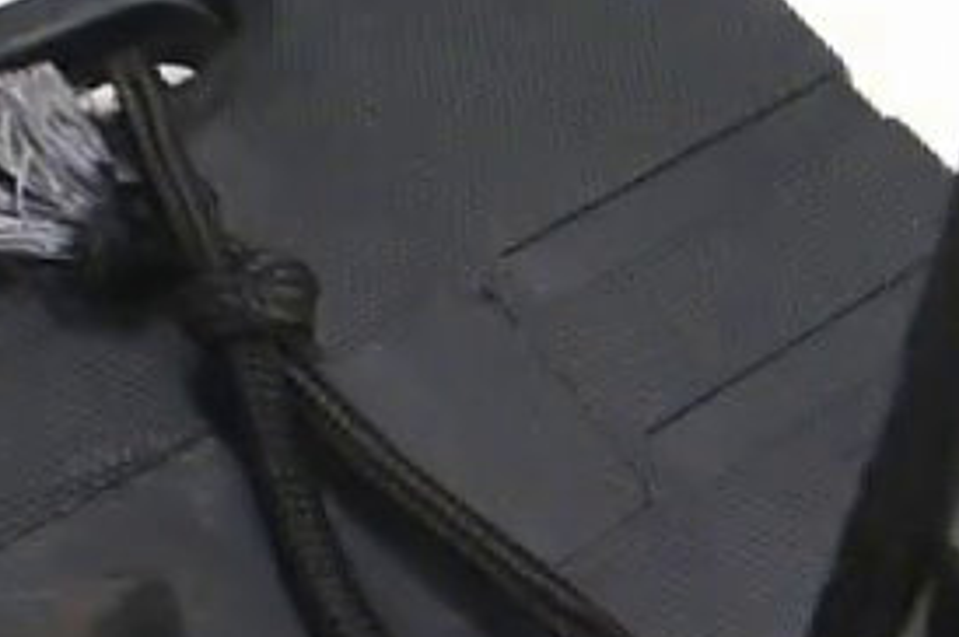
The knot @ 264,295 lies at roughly 26 centimeters from the camera.
